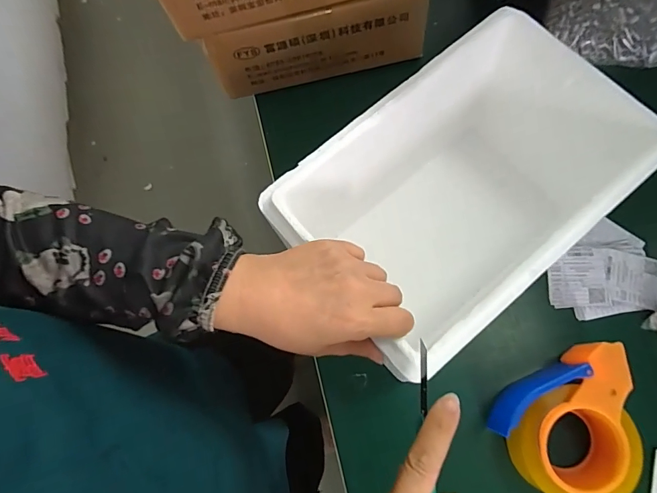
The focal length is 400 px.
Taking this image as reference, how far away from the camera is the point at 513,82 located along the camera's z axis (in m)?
0.38

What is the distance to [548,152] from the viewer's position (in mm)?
383

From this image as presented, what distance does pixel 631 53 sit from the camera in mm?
485

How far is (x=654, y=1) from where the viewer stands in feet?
1.55

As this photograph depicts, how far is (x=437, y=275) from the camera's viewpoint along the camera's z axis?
440mm

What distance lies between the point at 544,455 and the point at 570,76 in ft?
1.10

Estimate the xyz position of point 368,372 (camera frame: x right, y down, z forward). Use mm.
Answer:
(43, 136, 423)

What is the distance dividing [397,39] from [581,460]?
0.51m

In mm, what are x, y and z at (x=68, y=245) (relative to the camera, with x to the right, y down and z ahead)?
(-150, 0, 244)

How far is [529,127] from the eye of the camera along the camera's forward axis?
386 millimetres

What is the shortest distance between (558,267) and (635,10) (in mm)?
329

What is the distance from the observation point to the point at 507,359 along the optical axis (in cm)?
41.6

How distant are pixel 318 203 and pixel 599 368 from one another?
0.993 ft

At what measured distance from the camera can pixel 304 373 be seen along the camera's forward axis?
1095 mm

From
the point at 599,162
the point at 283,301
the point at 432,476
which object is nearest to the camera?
the point at 432,476

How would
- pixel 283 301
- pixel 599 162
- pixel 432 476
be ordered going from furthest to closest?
1. pixel 599 162
2. pixel 283 301
3. pixel 432 476

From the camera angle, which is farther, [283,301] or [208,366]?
[208,366]

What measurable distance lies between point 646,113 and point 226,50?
423 millimetres

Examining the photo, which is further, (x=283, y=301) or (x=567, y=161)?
(x=567, y=161)

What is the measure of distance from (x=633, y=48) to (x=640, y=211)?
0.20 m

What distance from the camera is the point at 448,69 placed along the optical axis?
0.36 metres

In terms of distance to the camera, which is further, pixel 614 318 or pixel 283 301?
pixel 614 318

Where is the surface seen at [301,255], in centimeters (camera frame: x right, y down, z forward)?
(-1.8, 0.6, 27.1)
